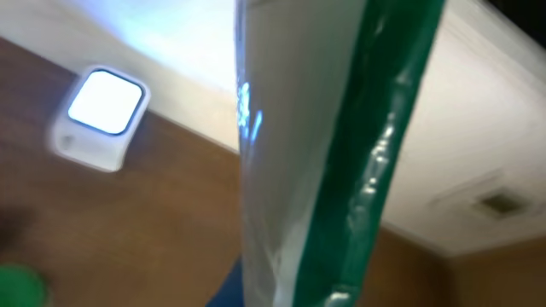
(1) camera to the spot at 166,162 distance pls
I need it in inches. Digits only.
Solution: 18.5
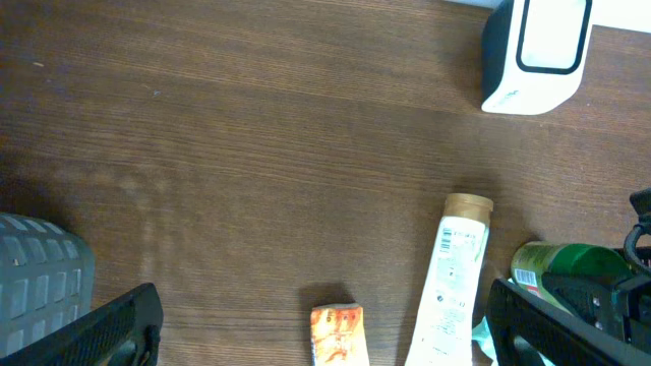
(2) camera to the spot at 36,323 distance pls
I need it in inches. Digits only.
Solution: 9.1
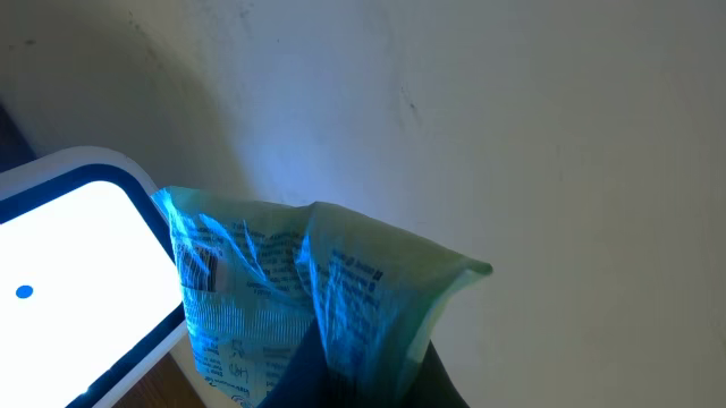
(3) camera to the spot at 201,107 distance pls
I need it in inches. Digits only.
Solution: 7.1
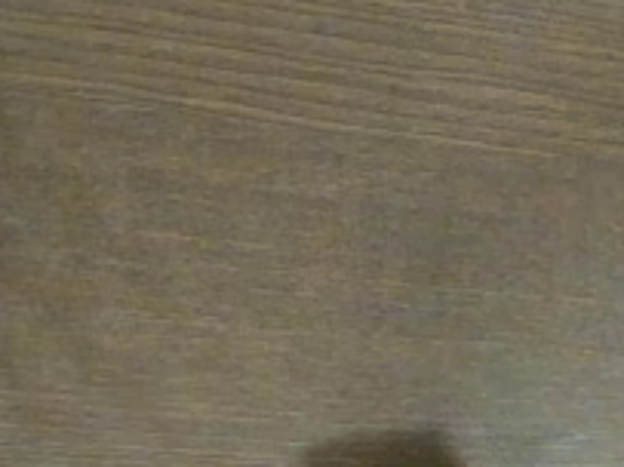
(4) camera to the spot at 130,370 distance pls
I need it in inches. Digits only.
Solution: 14.4
